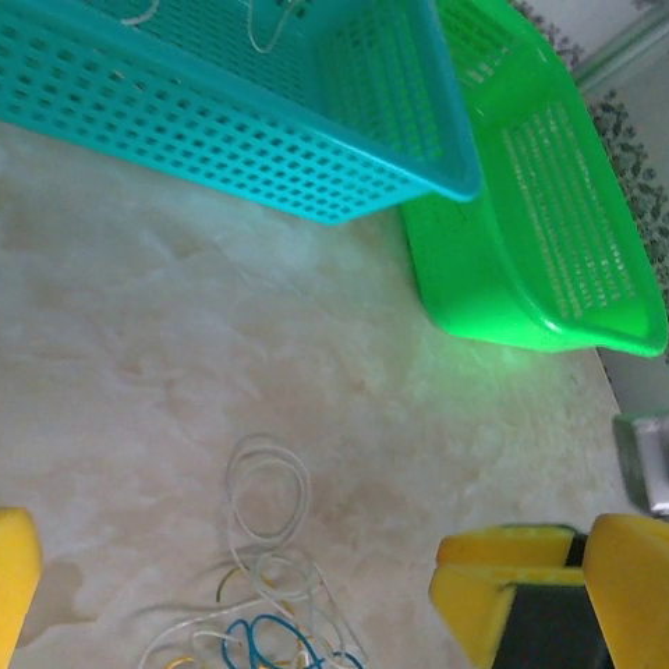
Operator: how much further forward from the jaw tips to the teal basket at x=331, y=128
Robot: 8.4 inches
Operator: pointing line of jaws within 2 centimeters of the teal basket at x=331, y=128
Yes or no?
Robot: no
